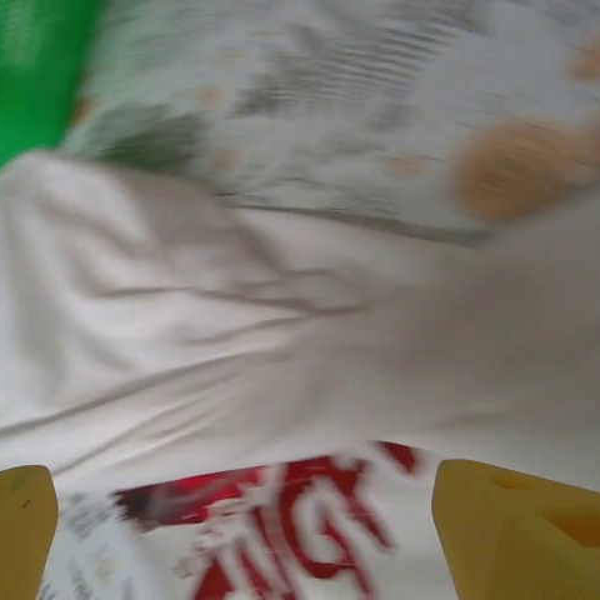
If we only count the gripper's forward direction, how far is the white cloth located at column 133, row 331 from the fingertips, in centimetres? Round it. 13
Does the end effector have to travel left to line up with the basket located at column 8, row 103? yep
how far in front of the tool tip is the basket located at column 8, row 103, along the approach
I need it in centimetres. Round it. 30
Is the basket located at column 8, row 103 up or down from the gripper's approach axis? up
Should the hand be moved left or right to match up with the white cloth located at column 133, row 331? left
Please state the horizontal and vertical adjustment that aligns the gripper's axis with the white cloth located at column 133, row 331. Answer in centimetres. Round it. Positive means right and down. (-5, 4)
